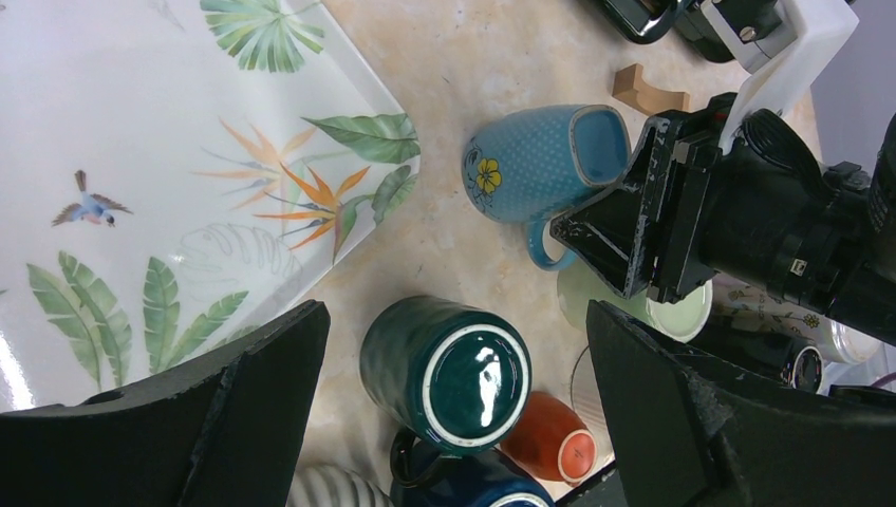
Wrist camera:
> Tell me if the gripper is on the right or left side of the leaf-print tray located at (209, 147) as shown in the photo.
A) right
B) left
A
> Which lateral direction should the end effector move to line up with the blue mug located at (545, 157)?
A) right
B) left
A
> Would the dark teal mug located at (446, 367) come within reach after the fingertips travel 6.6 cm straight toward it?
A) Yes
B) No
B
